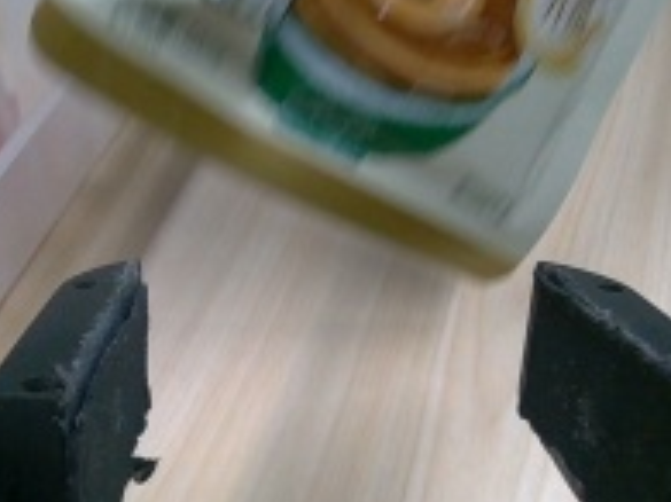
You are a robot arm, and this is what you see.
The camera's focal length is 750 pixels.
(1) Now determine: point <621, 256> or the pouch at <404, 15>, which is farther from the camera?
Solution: point <621, 256>
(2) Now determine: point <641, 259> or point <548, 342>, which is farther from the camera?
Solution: point <641, 259>
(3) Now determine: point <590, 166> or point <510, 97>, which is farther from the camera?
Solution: point <590, 166>
